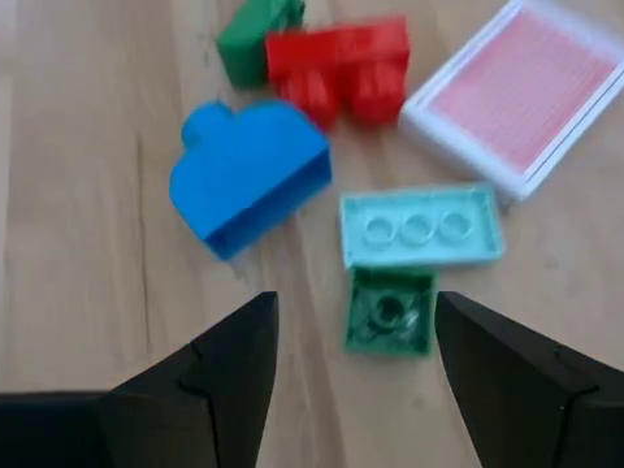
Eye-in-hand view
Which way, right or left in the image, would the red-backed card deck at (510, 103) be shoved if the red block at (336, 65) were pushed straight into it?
right

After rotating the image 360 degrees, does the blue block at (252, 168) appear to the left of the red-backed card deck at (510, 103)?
yes

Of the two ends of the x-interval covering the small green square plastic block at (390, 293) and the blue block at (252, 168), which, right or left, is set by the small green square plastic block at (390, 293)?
right

